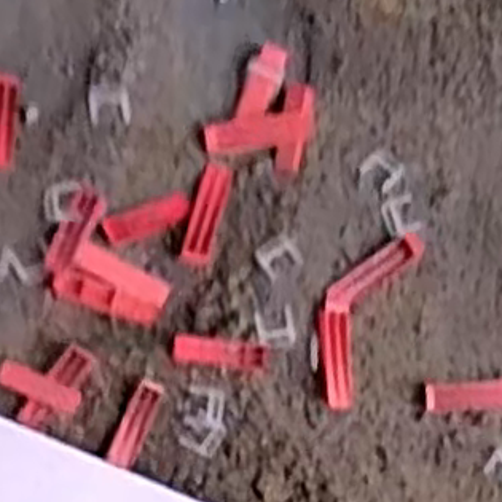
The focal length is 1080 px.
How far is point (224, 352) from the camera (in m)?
0.885
